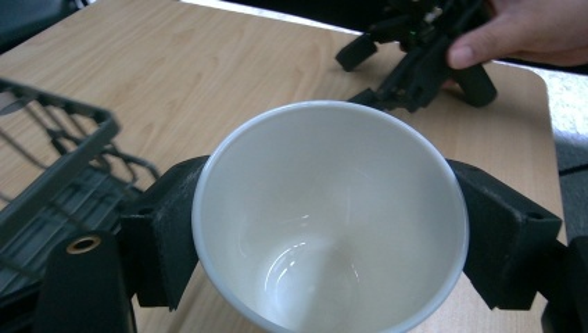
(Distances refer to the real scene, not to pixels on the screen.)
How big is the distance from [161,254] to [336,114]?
61 mm

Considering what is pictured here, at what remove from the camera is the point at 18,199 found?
12.2 centimetres

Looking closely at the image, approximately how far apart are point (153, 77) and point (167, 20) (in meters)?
0.13

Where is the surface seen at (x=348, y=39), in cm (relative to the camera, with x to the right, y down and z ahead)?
(6.7, -15.6, 36.7)

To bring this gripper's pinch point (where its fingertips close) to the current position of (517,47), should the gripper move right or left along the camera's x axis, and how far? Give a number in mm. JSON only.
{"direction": "right", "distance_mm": 148}

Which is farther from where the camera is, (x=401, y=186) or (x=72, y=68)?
(x=72, y=68)

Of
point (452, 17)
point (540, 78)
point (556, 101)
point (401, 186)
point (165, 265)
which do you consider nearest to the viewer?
point (165, 265)

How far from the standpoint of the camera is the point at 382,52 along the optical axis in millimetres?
351

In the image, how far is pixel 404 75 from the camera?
0.23 metres

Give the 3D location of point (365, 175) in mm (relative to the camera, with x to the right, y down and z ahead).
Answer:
(24, 3, 100)

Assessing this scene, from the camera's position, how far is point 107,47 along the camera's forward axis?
36.7cm

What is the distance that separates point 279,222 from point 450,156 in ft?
0.67

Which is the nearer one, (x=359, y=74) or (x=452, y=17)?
(x=452, y=17)

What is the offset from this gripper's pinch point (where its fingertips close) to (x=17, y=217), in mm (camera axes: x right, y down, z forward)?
(-122, 13, 7)

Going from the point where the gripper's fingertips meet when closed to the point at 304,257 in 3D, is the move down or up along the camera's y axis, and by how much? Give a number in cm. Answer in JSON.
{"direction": "down", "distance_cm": 2.9}

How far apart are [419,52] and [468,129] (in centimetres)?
9.7

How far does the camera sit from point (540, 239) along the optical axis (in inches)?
2.58

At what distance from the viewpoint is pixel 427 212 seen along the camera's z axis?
0.288 feet

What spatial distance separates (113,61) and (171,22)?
98mm

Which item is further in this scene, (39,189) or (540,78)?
(540,78)

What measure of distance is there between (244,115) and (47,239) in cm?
18.0

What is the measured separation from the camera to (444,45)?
218mm

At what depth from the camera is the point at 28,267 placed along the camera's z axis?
0.20 m

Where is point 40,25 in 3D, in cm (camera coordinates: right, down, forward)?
(-64.7, -36.1, 76.4)

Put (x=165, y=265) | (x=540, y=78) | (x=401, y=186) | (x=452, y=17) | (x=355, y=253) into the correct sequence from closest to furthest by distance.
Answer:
1. (x=165, y=265)
2. (x=401, y=186)
3. (x=355, y=253)
4. (x=452, y=17)
5. (x=540, y=78)

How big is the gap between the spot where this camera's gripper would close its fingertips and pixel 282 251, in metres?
0.03

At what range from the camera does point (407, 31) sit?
263 millimetres
